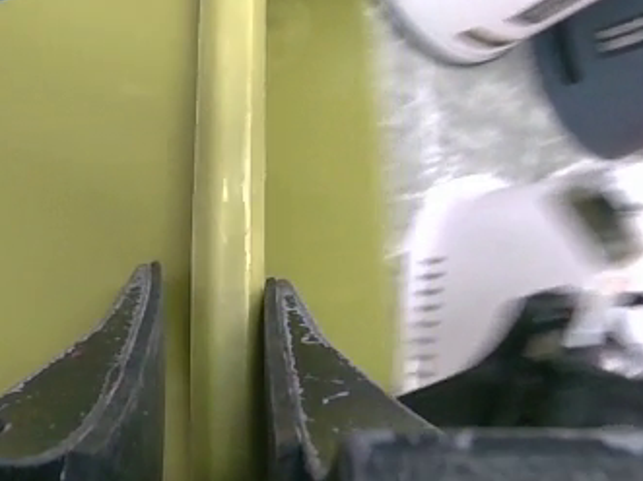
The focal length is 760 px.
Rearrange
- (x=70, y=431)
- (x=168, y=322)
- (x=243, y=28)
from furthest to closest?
1. (x=243, y=28)
2. (x=168, y=322)
3. (x=70, y=431)

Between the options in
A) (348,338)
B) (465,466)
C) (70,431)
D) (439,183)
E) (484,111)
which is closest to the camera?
(465,466)

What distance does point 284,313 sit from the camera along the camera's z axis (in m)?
0.12

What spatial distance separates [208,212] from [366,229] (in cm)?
21.8

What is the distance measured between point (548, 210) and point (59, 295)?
0.46 m

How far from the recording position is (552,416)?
0.32 meters

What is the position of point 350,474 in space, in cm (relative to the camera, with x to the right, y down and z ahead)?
(0.1, 1.0, 3.4)

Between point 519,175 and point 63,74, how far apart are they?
1.811ft

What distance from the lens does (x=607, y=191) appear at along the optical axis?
32.4cm

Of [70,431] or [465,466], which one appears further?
[70,431]

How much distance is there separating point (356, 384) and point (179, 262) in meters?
0.06

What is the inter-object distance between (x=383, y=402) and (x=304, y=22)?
0.928 feet

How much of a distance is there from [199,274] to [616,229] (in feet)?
0.79

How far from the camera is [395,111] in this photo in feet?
1.90

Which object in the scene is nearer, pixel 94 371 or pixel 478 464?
pixel 478 464

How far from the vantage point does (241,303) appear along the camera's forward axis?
0.412 ft

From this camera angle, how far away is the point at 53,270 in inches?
5.63

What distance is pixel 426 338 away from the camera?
0.56 m

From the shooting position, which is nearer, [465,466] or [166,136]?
[465,466]

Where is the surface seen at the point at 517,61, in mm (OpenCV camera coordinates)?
(172, -159, 680)

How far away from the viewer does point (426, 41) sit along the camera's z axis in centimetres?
60.2

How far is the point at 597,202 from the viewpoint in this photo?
32.5 centimetres

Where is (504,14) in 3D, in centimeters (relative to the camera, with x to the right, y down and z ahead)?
(13.4, -16.7, 56.4)
